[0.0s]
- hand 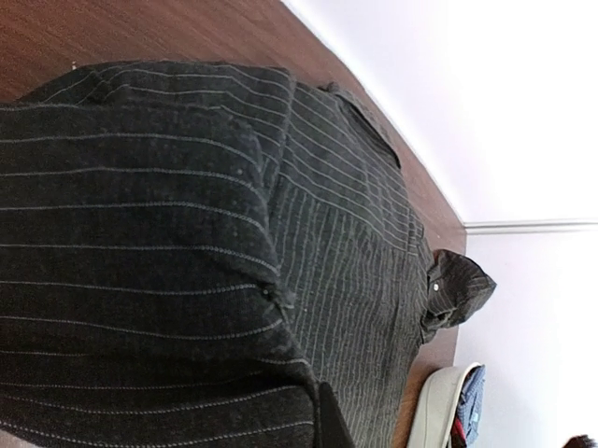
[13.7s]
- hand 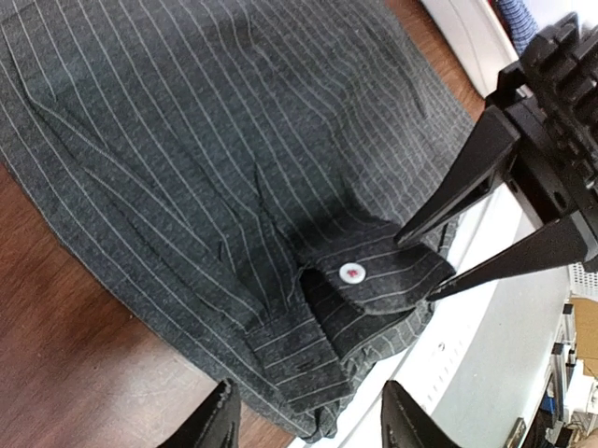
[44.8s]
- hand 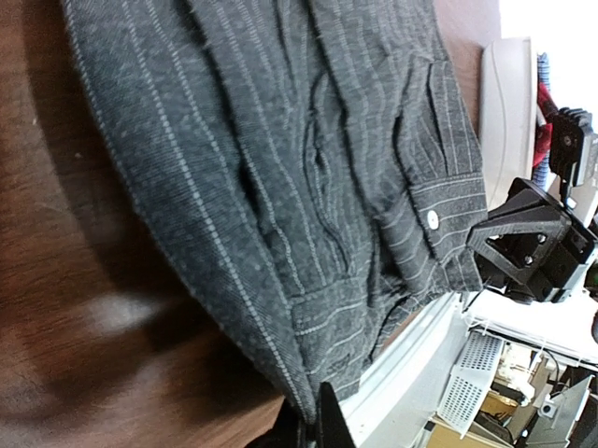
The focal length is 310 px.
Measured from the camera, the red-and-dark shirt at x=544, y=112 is 28.7 cm away.
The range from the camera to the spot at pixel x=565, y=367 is 57.5 cm.
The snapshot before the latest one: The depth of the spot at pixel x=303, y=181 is 18.4 cm.
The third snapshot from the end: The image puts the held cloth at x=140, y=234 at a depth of 9.6 cm.
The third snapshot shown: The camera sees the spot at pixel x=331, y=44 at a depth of 11.4 cm.
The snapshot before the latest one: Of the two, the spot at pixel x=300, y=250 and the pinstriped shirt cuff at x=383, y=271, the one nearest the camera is the pinstriped shirt cuff at x=383, y=271.
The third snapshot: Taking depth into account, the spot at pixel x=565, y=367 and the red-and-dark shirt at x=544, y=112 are 69.1 cm apart.
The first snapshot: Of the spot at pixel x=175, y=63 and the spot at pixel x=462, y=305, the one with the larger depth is the spot at pixel x=462, y=305.
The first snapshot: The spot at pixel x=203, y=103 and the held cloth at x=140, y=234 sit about 12.9 cm from each other.
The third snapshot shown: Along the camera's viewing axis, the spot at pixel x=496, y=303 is 71.8 cm out.
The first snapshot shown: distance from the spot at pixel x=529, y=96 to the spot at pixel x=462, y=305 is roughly 38.4 cm
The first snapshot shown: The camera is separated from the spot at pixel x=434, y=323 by 49.4 cm.
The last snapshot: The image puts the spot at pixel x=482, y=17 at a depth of 34.1 cm.
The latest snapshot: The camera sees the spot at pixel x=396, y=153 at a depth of 17.5 cm.
